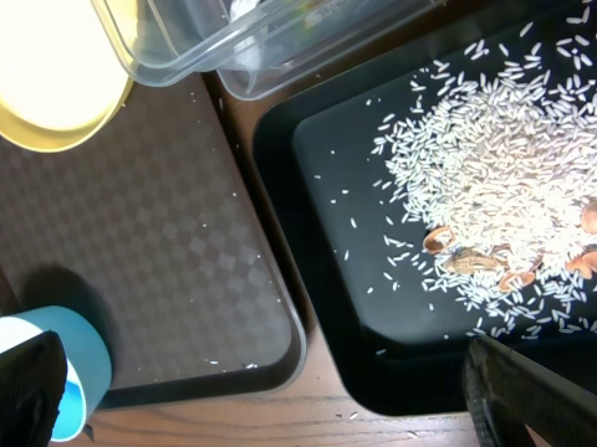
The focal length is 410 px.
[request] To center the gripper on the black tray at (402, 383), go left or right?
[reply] Right.
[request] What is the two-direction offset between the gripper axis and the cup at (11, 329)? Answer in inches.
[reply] 8 inches left and 6 inches down.
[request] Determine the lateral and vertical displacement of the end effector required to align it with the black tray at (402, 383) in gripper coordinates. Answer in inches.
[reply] 3 inches right and 5 inches down.
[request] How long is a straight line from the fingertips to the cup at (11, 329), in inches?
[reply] Approx. 13 inches.
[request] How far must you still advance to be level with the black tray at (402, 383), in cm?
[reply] Approx. 11 centimeters.
